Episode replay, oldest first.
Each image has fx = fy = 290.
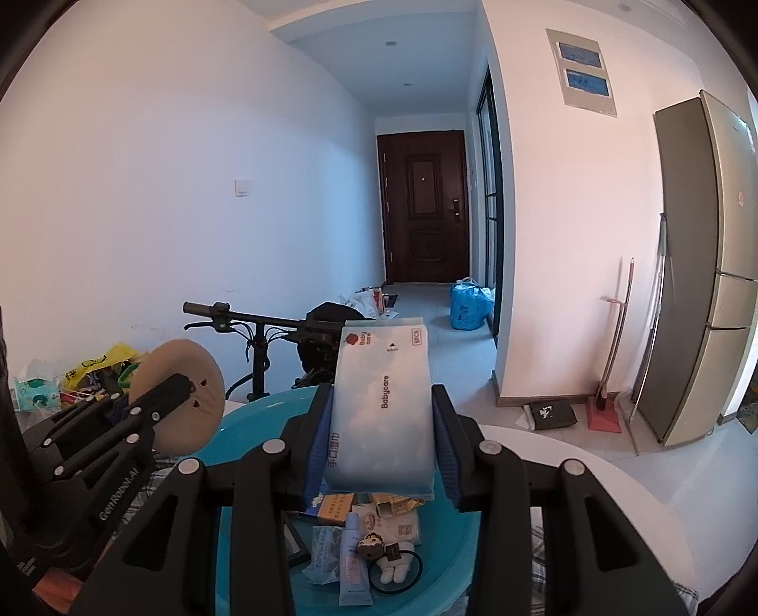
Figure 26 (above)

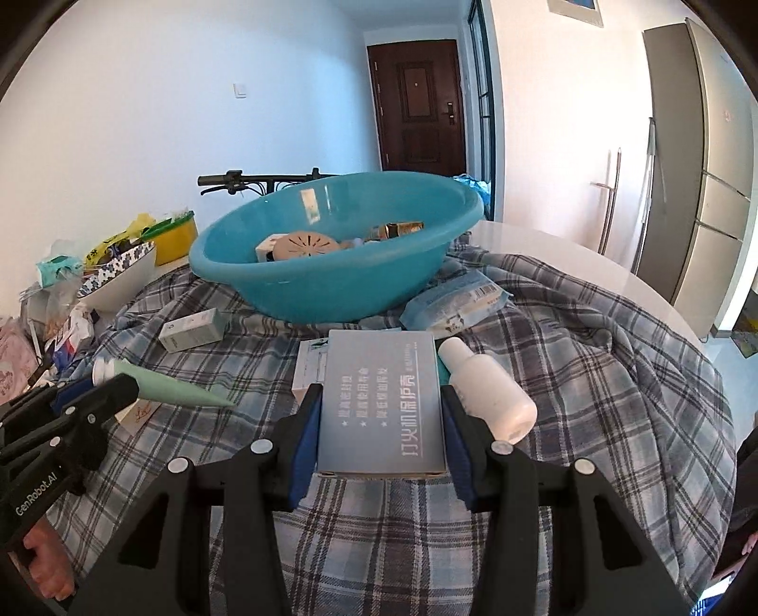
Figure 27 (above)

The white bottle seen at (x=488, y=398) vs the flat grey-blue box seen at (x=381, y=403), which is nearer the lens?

flat grey-blue box

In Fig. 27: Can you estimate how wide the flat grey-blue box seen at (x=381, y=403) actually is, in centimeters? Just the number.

4.6

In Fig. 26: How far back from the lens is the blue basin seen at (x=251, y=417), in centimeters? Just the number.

35.4

